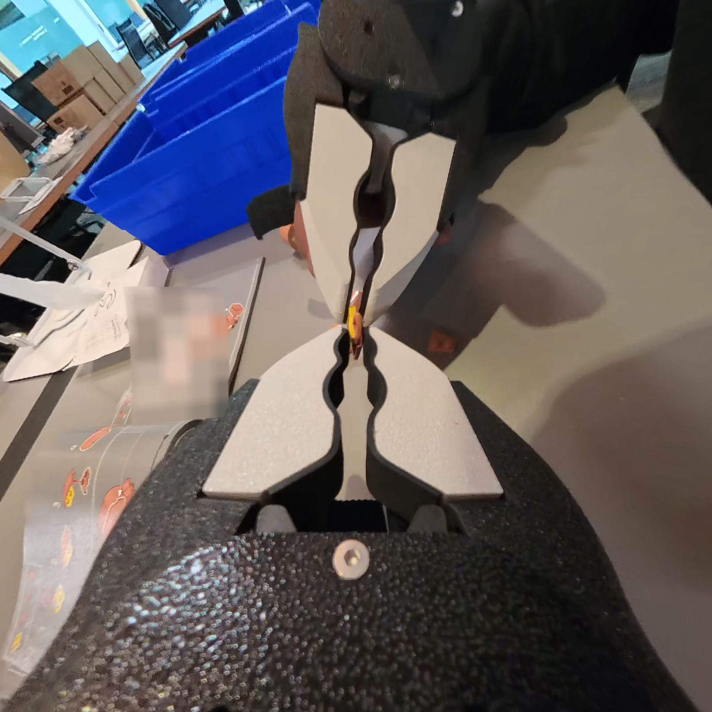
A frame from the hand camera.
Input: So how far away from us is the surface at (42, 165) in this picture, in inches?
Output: It's 70.6in away.
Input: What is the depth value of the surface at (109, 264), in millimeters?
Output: Maybe 456mm.
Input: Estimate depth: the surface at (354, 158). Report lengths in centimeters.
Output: It's roughly 13.1cm from the lens.
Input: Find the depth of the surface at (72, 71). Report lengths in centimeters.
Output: That's 177.9cm.
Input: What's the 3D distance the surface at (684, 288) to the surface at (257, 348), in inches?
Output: Roughly 10.8in in a straight line.
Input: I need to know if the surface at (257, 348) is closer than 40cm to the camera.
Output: Yes
